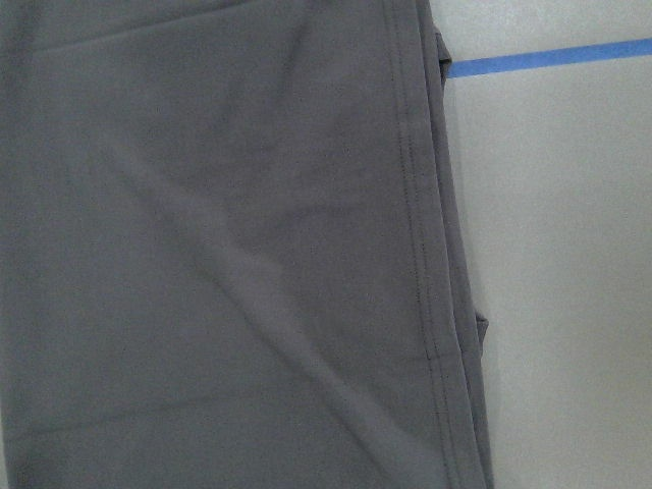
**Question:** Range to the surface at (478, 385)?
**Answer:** 11.7 inches

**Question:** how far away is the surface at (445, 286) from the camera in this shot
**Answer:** 11.8 inches

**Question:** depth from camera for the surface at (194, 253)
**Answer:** 13.1 inches

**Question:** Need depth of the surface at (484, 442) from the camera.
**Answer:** 11.7 inches

